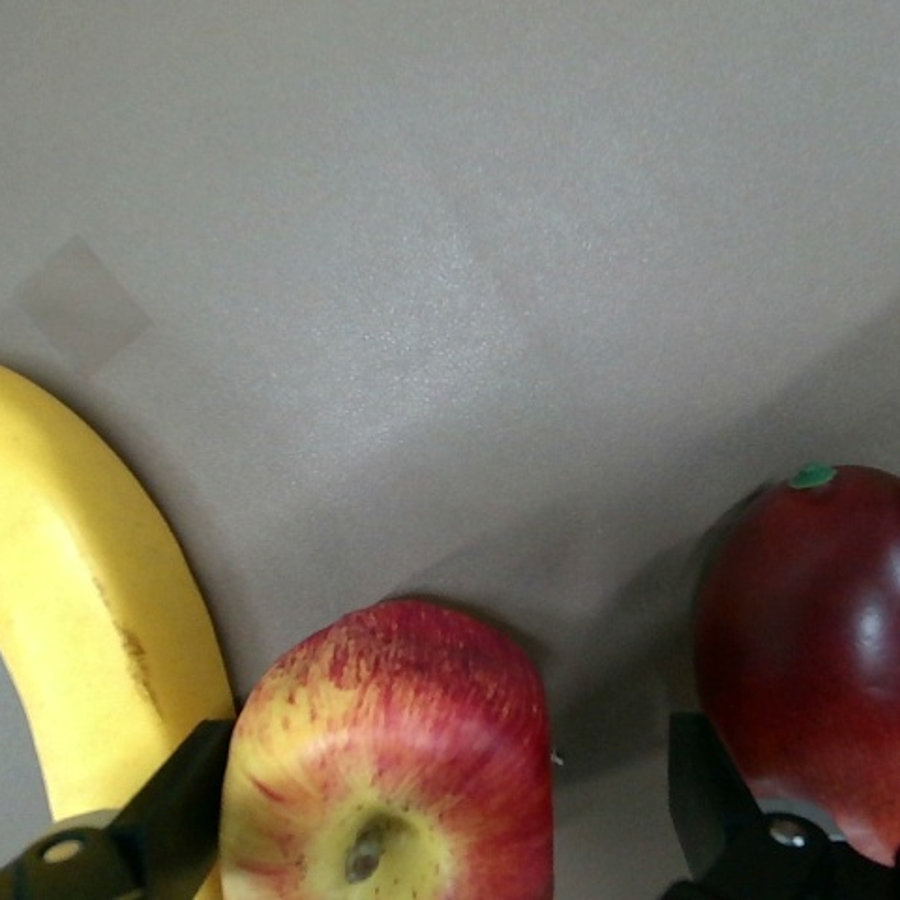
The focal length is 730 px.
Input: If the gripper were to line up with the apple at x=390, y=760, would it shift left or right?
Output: left
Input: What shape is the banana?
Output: The banana is long and curved.
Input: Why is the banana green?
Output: It isn't green; it's yellow.
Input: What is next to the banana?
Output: A red and yellow apple is next to the banana.
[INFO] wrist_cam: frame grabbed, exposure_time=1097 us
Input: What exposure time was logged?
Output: The logged exposure time was 1097 us.
